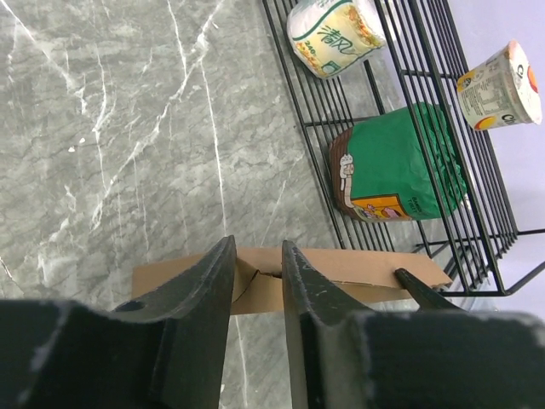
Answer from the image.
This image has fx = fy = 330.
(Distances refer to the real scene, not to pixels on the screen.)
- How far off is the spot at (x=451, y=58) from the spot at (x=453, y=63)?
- about 0.6 centimetres
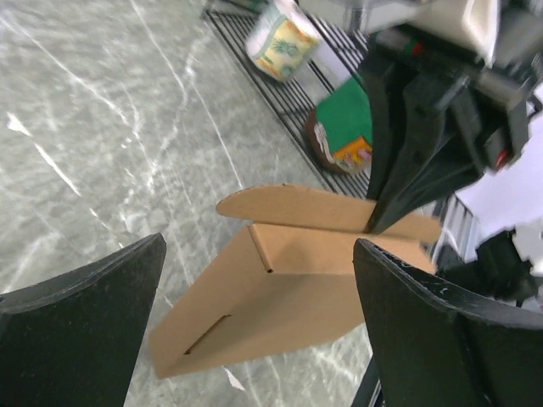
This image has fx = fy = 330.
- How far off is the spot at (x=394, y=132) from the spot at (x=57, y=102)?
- about 32.3 centimetres
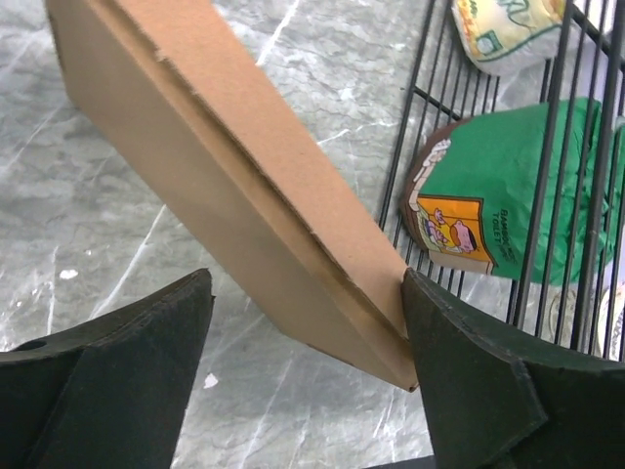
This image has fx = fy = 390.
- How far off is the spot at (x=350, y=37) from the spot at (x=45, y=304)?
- about 28.2 centimetres
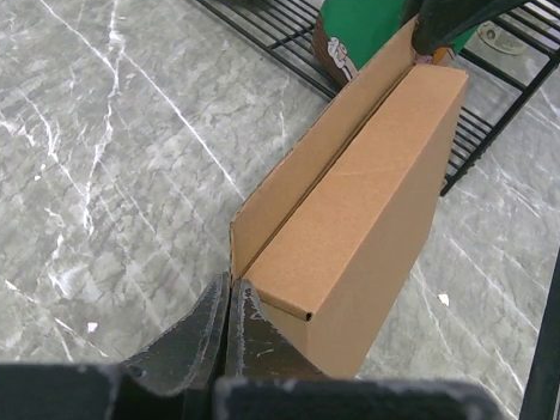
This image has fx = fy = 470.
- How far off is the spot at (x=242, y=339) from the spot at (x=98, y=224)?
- about 24.8 centimetres
